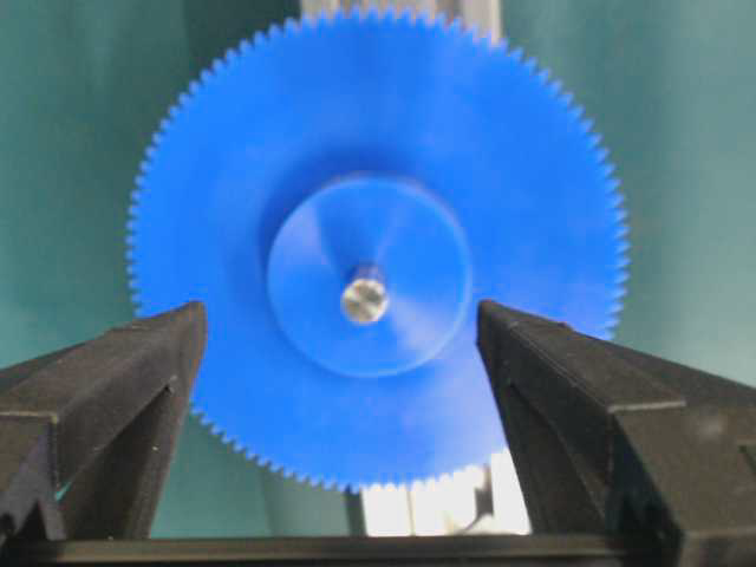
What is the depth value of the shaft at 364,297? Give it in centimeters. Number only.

19.9

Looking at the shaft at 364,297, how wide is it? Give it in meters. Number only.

0.012

